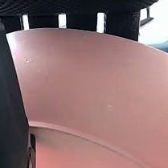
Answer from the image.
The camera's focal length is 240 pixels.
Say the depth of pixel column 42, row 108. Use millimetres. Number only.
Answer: 92
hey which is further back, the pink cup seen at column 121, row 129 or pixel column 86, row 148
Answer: pixel column 86, row 148
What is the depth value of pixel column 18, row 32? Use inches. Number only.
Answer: 4.1
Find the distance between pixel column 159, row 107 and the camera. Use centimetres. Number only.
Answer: 9.5
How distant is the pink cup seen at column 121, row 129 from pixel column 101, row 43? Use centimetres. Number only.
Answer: 3.5
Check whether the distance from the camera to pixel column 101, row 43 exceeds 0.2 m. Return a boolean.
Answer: false
